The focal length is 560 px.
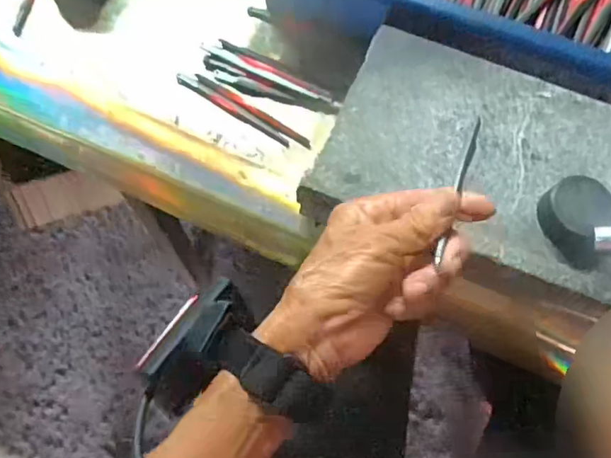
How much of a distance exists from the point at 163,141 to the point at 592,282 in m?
0.308

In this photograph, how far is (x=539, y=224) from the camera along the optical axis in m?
0.349

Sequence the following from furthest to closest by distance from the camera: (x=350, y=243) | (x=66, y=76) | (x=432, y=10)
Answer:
(x=66, y=76)
(x=432, y=10)
(x=350, y=243)

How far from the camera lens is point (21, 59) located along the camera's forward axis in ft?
1.419

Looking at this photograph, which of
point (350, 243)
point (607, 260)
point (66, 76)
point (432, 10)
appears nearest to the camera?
point (350, 243)

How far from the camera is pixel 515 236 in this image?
345 millimetres

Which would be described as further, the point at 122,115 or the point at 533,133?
the point at 122,115

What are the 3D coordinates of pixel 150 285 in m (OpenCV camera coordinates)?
(-0.258, 0.094, 0.920)

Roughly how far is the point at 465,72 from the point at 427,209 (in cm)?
14.2

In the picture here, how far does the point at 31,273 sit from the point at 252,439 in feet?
2.479

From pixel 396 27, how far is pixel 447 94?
0.062 metres

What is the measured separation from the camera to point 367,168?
354mm

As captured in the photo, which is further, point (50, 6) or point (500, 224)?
point (50, 6)

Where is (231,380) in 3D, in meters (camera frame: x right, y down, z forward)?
(-0.035, 0.072, 0.263)

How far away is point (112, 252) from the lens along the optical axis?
91.9 cm

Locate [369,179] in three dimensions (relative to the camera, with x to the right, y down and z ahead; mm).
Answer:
(41, -31, 352)

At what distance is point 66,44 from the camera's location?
0.434 meters

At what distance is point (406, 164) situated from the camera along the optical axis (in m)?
0.356

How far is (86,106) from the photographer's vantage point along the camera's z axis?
17.07 inches

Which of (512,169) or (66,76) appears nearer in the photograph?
(512,169)

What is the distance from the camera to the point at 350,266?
27.1 cm

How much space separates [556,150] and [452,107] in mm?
72

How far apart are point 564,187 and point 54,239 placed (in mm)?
792
